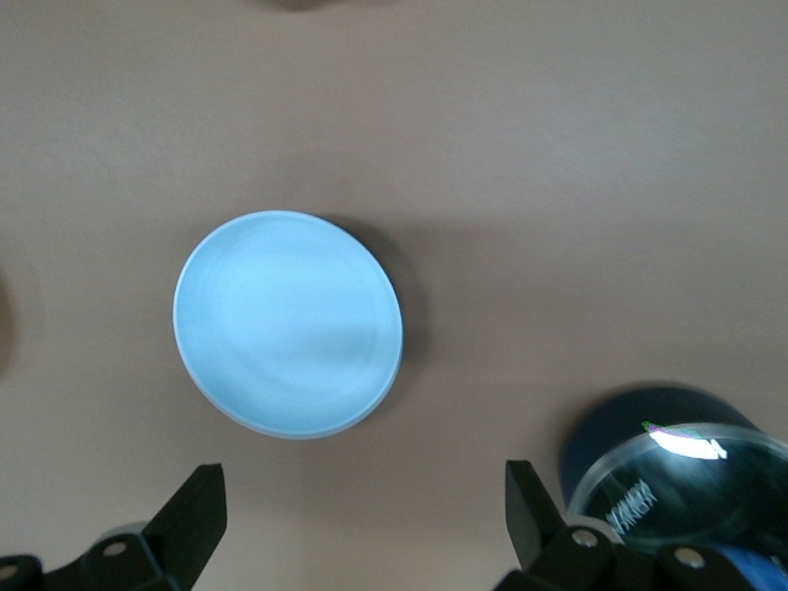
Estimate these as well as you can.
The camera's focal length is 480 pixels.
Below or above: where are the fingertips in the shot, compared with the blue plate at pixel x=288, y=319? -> below
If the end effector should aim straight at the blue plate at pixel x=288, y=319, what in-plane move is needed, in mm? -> left: 83 mm / up: 10 mm
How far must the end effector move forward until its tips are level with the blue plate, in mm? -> roughly 263 mm
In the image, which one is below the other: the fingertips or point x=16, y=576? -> point x=16, y=576
